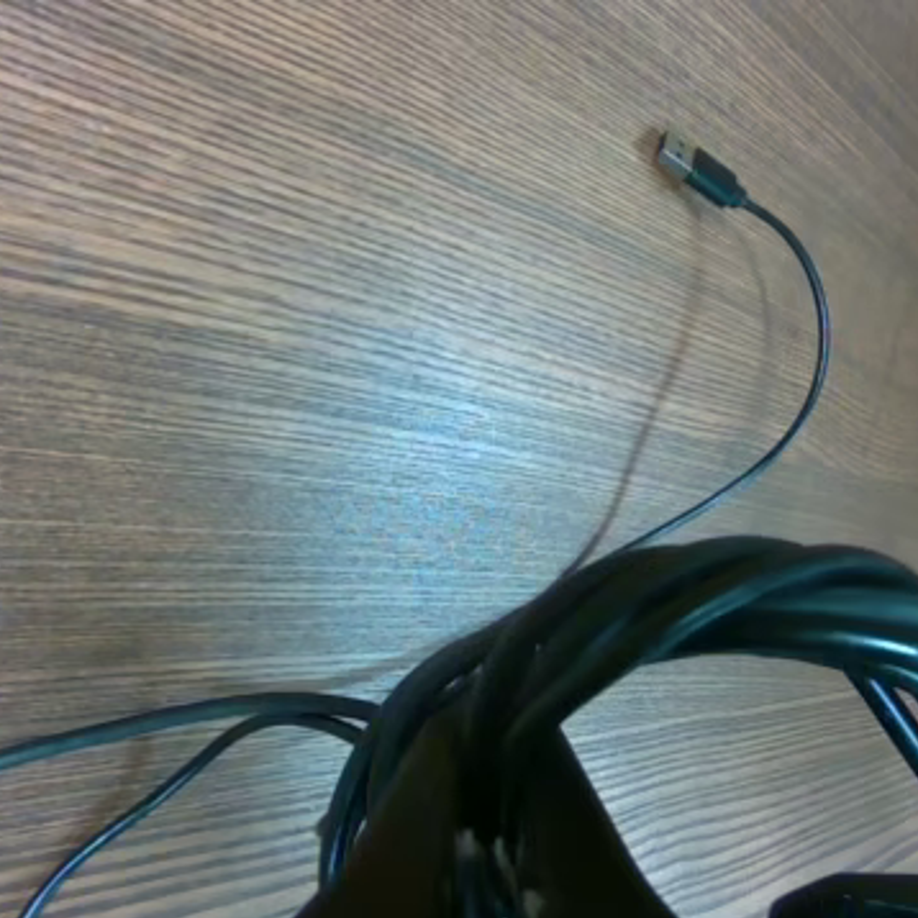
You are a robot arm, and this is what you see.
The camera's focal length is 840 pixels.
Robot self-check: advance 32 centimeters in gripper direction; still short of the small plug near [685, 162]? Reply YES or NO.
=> NO
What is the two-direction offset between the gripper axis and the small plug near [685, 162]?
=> right 0.065 meters / up 0.040 meters
